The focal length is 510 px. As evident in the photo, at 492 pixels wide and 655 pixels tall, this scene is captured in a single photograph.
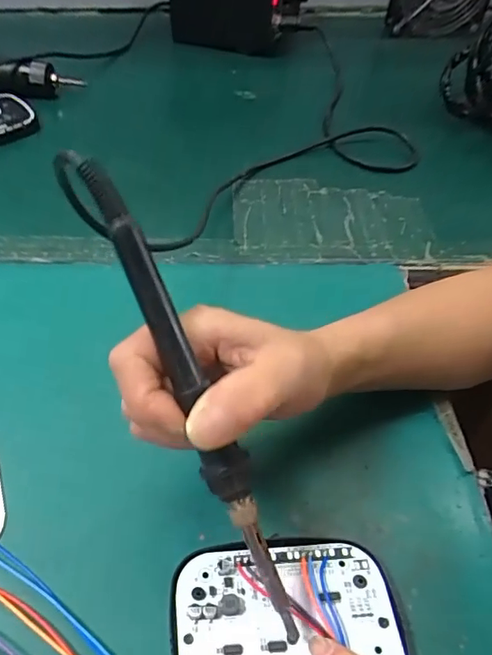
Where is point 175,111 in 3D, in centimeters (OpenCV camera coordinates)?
(-9.7, -27.1, 70.6)

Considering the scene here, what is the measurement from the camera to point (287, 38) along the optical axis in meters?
0.744

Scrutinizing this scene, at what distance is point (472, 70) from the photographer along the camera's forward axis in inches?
24.39

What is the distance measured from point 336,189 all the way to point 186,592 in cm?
40.5

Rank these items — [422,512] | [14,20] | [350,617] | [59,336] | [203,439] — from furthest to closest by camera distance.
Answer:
[14,20] → [59,336] → [422,512] → [350,617] → [203,439]

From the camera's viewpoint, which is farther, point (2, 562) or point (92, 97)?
point (92, 97)

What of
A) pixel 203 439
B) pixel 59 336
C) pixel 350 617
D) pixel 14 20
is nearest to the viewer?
pixel 203 439

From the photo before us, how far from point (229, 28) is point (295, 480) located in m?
0.676

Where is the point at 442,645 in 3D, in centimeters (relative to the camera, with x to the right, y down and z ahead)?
(9.5, 15.5, 23.5)

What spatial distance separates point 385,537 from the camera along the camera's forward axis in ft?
0.896

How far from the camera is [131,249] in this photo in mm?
202

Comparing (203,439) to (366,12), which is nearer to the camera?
(203,439)

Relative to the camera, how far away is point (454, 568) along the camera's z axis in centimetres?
26.4

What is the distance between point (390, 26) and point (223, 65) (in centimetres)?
24.1

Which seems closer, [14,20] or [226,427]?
[226,427]

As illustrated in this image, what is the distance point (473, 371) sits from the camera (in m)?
0.327

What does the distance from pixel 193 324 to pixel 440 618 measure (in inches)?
7.50

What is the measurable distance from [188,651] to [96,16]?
0.884 meters

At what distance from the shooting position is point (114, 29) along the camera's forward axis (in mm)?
848

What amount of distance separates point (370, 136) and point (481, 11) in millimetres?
349

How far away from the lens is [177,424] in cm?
19.8

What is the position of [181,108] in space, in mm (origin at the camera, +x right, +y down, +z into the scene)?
(-88, -274, 704)

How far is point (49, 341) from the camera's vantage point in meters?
0.381
